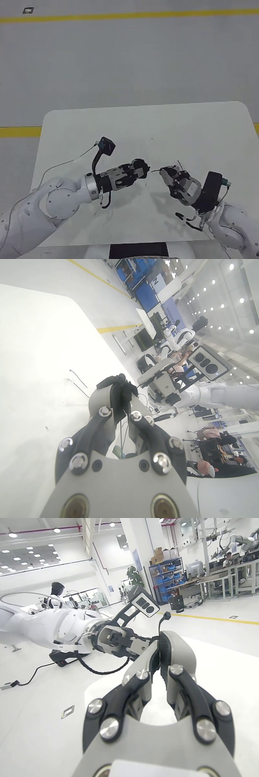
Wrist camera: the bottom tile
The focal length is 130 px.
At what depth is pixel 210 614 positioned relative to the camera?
2475 millimetres

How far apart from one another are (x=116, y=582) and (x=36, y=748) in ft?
23.030

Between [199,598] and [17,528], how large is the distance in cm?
715.1

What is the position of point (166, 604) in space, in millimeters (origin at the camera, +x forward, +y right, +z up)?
(4762, 1501, 1743)

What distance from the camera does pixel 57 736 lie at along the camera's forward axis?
4.853ft

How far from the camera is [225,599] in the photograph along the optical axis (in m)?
2.927

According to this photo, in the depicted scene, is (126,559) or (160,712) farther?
(126,559)

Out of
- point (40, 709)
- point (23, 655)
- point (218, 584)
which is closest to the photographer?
point (40, 709)

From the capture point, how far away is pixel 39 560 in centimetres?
638.3

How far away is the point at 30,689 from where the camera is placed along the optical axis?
2.669m

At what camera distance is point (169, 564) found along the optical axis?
415.8 centimetres

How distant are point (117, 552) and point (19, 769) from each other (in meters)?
7.858

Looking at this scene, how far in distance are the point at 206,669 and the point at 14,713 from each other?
2604mm

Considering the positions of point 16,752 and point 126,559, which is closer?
point 16,752

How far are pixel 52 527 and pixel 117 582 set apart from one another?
3.189 m

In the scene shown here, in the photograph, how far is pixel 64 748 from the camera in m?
1.323

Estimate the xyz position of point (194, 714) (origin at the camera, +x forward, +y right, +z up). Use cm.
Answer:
(6.0, 3.3, -3.4)

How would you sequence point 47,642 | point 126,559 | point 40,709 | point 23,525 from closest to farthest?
point 47,642
point 40,709
point 23,525
point 126,559

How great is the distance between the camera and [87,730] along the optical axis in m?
0.070

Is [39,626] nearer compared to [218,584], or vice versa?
[39,626]

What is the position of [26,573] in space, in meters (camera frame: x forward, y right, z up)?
(6.222, -4.111, 3.113)

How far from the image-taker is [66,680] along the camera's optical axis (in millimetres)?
2481

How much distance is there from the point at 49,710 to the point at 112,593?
634.2 cm
